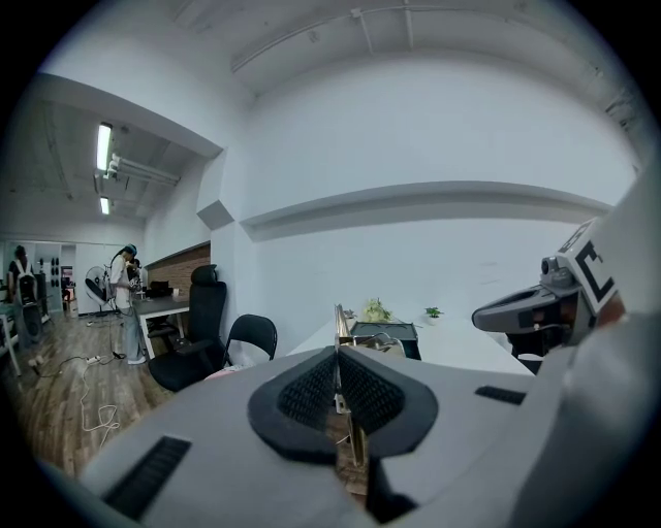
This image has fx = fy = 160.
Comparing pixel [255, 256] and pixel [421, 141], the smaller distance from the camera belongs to pixel [421, 141].
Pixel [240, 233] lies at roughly 42.9 inches from the camera.
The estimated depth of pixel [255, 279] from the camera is 46.9 inches.
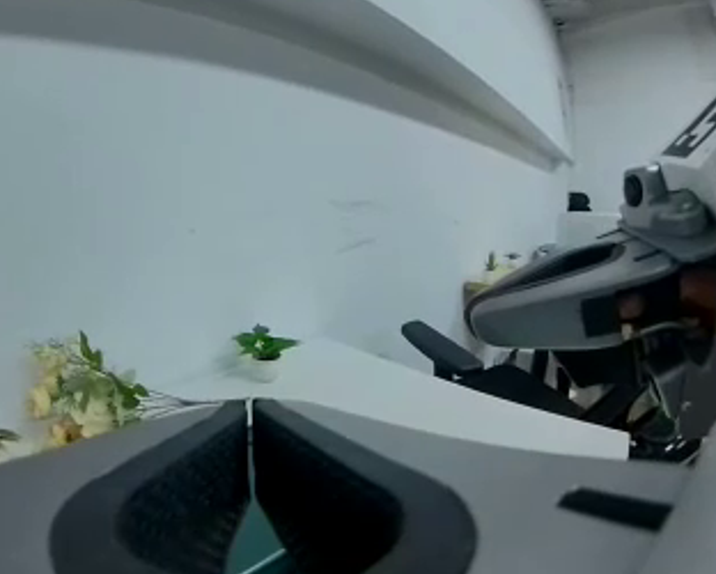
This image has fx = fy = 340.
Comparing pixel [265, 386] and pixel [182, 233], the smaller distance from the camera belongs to pixel [182, 233].
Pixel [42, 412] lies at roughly 11.3 inches from the camera.
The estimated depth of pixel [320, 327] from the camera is 31.8 inches.
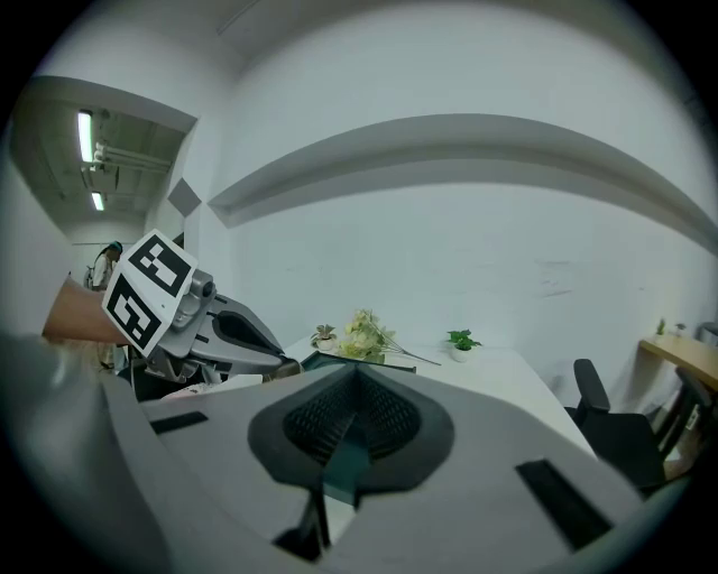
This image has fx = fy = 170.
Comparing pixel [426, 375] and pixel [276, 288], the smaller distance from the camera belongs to pixel [426, 375].
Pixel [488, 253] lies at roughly 18.0 inches from the camera.
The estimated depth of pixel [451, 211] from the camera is 19.0 inches.
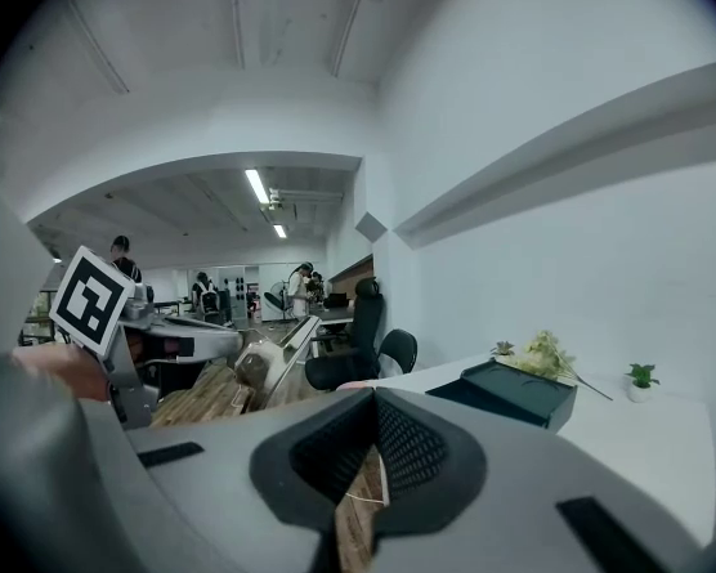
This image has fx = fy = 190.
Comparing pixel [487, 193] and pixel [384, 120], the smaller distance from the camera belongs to pixel [487, 193].
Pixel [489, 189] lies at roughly 26.6 inches from the camera.
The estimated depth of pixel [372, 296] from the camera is 59.0 inches.
